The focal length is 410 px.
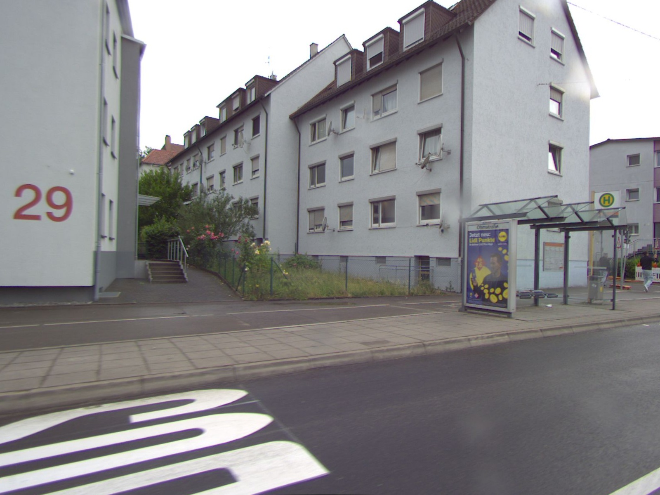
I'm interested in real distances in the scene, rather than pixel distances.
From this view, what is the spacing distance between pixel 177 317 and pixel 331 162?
635 inches

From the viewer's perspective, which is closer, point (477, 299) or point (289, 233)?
point (477, 299)

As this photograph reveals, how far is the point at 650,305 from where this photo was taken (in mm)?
11319

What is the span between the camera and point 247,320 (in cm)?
842

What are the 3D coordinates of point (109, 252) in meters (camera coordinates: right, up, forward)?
(-8.07, -0.16, 14.84)

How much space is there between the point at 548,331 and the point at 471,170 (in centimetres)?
921

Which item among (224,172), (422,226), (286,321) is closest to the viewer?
(286,321)

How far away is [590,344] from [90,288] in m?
12.0

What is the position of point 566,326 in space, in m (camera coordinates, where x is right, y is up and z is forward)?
(4.79, -1.53, 8.23)

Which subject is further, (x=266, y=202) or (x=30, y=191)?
(x=266, y=202)

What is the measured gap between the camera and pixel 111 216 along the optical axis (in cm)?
1499

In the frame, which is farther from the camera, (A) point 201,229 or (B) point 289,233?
(B) point 289,233

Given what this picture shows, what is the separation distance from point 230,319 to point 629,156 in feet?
122

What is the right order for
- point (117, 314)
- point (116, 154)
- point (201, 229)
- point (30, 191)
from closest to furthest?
point (117, 314) → point (30, 191) → point (116, 154) → point (201, 229)

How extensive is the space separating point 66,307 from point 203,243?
11.2 metres

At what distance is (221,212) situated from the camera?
23037 mm

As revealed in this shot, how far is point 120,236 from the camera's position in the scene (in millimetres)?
15855

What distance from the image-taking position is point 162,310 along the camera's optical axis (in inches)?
387

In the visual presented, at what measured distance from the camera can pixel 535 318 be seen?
8648 millimetres

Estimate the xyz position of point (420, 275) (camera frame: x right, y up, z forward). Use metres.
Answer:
(4.14, -1.23, 18.56)

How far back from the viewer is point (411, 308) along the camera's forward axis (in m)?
10.1

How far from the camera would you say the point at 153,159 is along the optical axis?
174 ft

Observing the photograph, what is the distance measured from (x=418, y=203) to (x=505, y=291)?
9.34 meters
